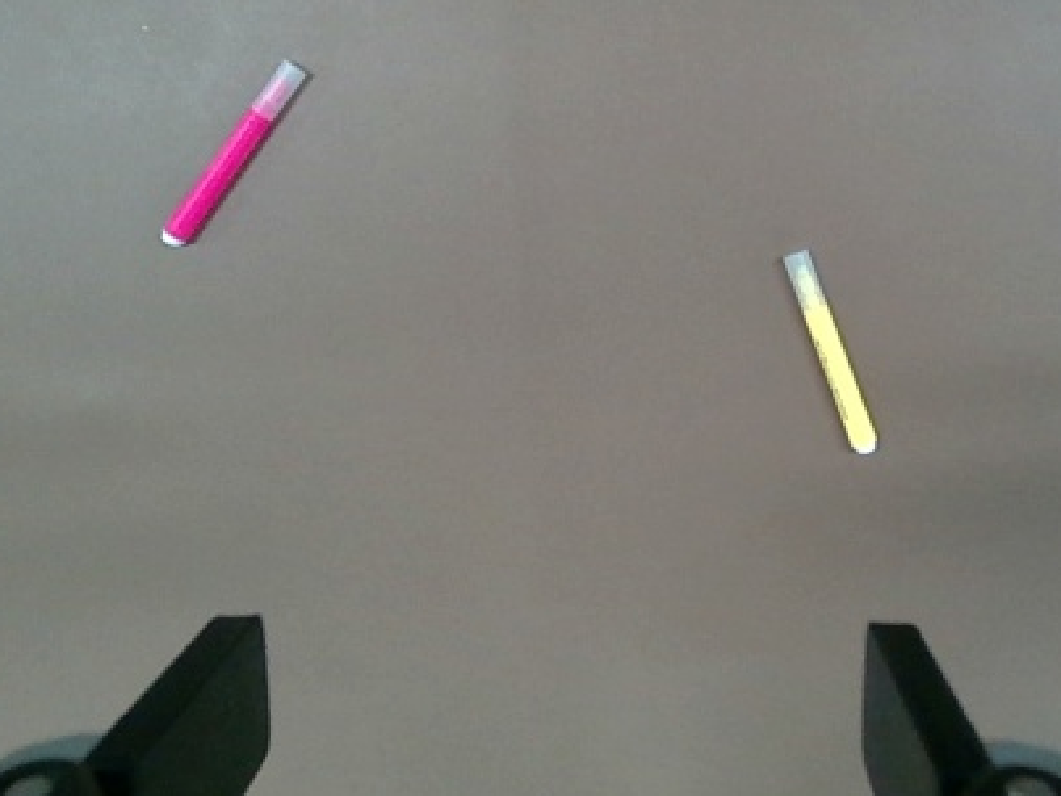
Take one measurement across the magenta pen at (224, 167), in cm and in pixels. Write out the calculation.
Physical span: about 13.6 cm
Edge pixels: (169, 245), (297, 66)
Span in pixels = sqrt((297 - 169)^2 + (245 - 66)^2) = 220 px
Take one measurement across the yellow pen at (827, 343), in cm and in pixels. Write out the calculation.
Physical span: about 13.4 cm
Edge pixels: (794, 252), (868, 452)
Span in pixels = sqrt((868 - 794)^2 + (452 - 252)^2) = 213 px
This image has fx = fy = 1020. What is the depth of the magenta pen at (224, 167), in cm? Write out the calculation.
Distance = focal length * physical span / span in pixels = 1020 * 13.6 / 220 = 63.1 cm
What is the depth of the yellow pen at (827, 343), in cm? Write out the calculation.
Distance = focal length * physical span / span in pixels = 1020 * 13.4 / 213 = 64.2 cm
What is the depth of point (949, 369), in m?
0.632
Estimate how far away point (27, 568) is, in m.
0.650
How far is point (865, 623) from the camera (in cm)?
65.4
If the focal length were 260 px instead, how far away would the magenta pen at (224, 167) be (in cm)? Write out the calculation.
Distance = focal length * physical span / span in pixels = 260 * 13.6 / 220 = 16.1 cm
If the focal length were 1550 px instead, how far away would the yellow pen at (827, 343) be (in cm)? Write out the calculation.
Distance = focal length * physical span / span in pixels = 1550 * 13.4 / 213 = 97.5 cm
